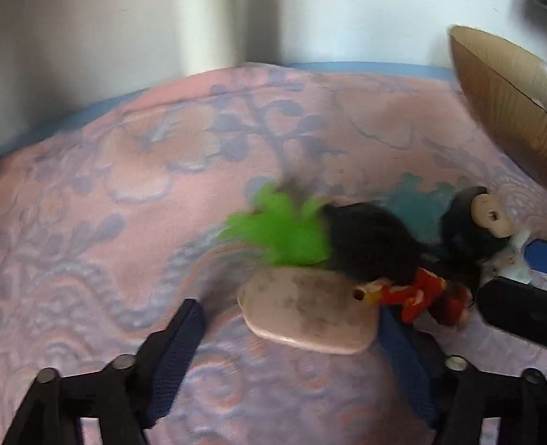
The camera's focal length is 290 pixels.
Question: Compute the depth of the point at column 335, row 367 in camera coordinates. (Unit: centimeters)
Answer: 10.4cm

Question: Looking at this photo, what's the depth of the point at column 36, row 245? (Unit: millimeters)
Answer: 139mm

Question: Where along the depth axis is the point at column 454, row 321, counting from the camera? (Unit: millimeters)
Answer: 92mm

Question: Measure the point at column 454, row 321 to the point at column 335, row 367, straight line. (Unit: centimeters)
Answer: 5.0cm

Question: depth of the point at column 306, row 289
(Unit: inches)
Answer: 4.6in

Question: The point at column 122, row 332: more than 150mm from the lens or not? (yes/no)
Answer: No

